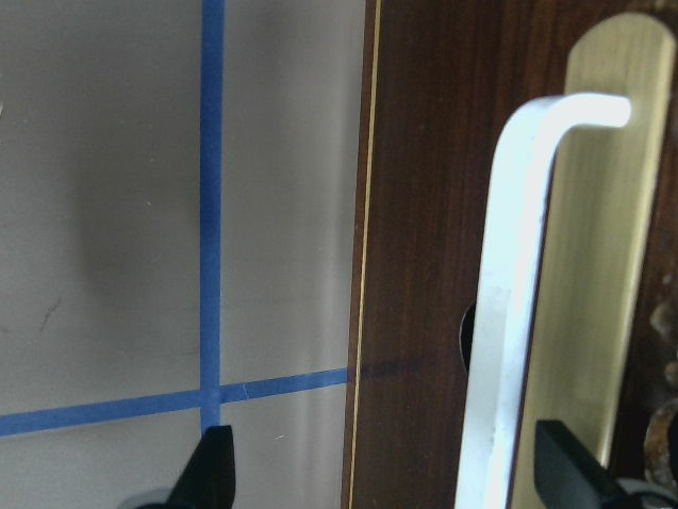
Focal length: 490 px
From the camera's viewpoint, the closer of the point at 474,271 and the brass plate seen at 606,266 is the brass plate seen at 606,266.
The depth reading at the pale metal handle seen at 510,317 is 12.3 cm.
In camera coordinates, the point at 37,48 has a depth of 19.9 cm.
